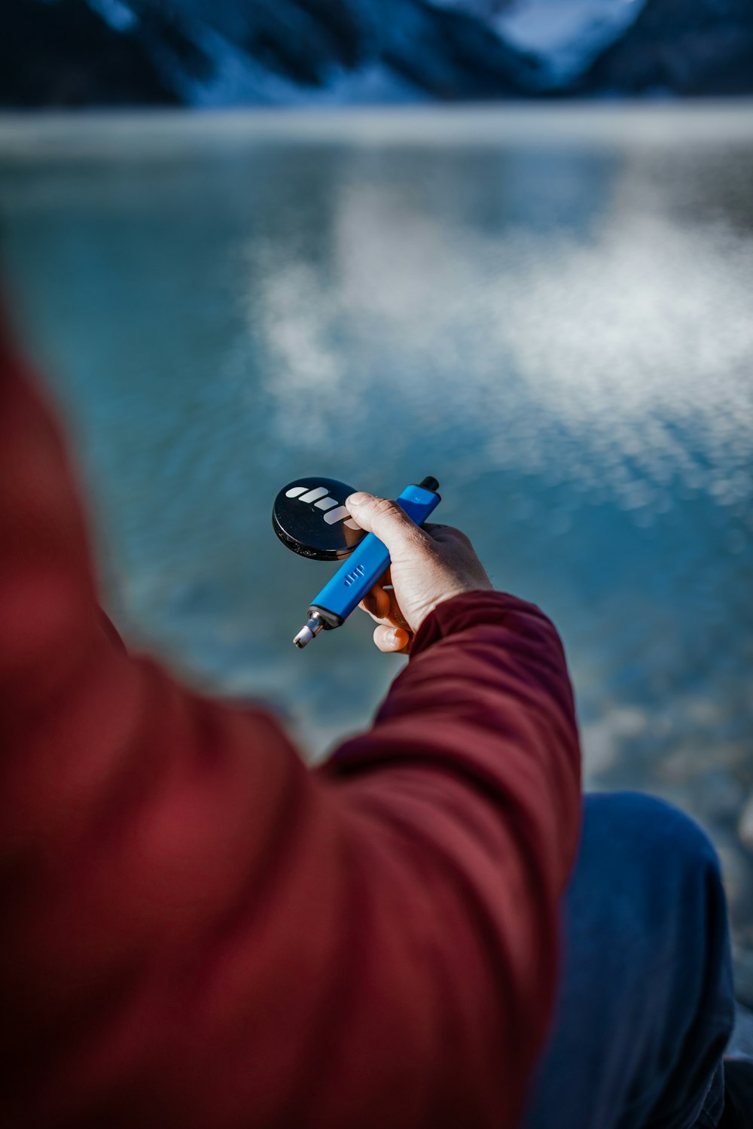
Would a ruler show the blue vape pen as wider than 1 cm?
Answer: yes
